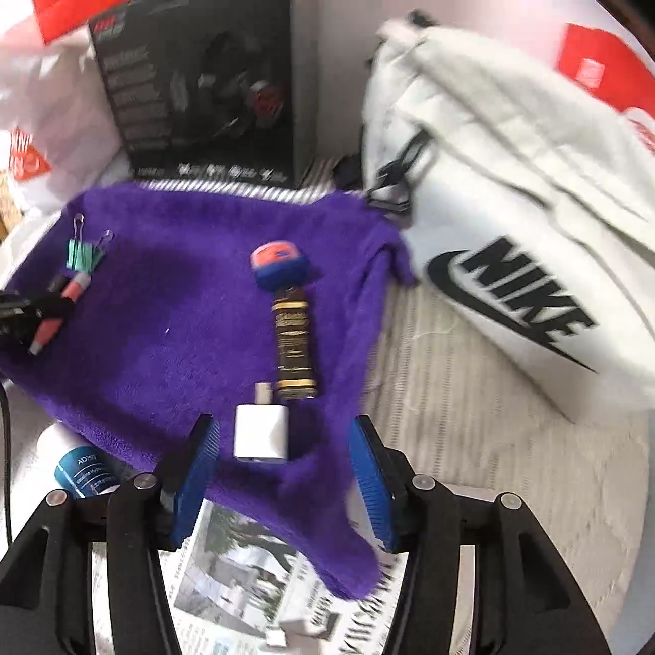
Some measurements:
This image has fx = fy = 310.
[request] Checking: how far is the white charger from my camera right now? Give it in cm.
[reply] 15.6 cm
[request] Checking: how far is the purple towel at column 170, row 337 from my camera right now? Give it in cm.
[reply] 21.2 cm
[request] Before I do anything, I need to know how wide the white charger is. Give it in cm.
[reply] 2.7 cm
